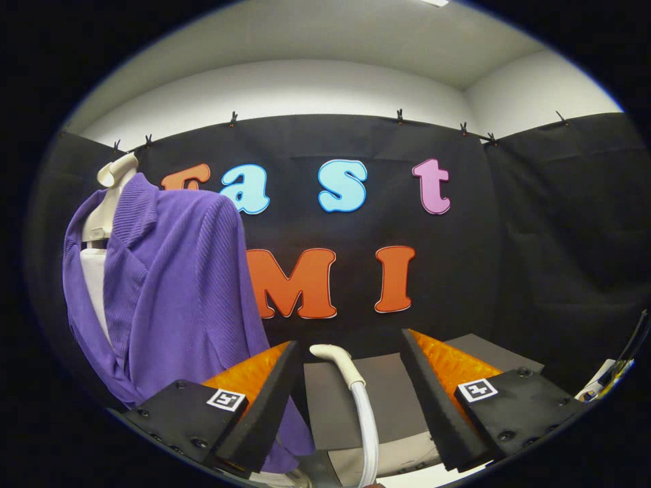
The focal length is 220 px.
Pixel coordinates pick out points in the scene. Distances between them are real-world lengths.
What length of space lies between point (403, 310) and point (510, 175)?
3.305ft

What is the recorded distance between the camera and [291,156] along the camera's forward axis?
867 mm

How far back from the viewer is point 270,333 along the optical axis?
0.809 metres

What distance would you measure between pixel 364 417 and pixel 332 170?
2.981 feet

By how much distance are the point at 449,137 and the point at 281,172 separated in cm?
90.2

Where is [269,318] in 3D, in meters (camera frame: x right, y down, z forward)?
(-0.227, 0.334, 0.813)

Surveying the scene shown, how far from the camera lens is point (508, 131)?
3.562 feet

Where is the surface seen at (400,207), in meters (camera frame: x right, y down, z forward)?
(0.307, -0.179, 0.872)

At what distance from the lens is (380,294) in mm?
842

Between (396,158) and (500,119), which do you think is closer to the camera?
(396,158)

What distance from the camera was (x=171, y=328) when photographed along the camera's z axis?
0.170m

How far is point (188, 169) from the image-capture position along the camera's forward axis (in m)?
0.844

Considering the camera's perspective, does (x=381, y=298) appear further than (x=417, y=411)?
Yes

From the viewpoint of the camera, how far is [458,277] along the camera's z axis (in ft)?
2.840

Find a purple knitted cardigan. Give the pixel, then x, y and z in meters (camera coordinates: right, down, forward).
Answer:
(173, 299), at (-0.154, 0.060, 0.178)

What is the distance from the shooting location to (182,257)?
190mm

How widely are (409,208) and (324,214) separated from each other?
35.9cm

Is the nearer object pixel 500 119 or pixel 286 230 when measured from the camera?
pixel 286 230

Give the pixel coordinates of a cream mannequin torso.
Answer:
(106, 203)

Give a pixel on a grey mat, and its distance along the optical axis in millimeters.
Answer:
[384, 393], 344 millimeters
